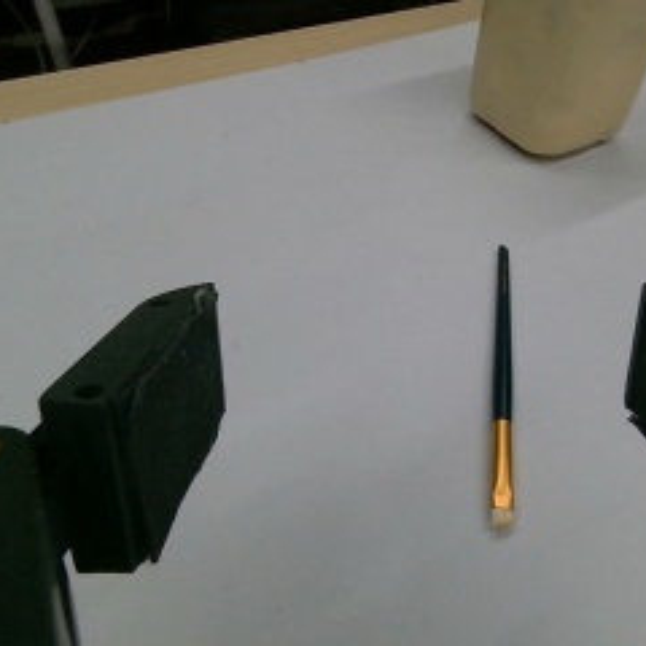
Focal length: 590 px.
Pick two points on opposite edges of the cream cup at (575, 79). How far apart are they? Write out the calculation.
True size ≈ 10.3 cm
Endpoints: (472, 79), (644, 79)
Size in the image = 644 - 472 = 172 px
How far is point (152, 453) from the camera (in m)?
0.08
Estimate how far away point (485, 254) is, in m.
0.30
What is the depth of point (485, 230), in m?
0.31
